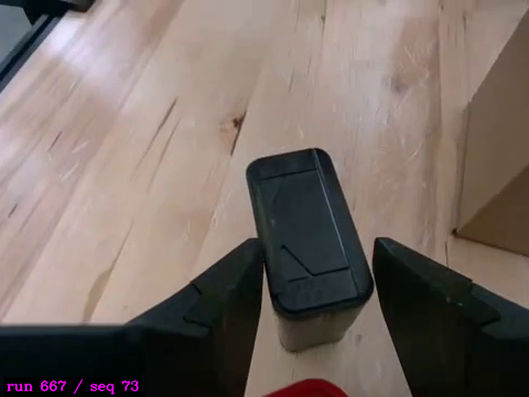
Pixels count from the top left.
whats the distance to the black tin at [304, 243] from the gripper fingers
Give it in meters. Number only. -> 0.008
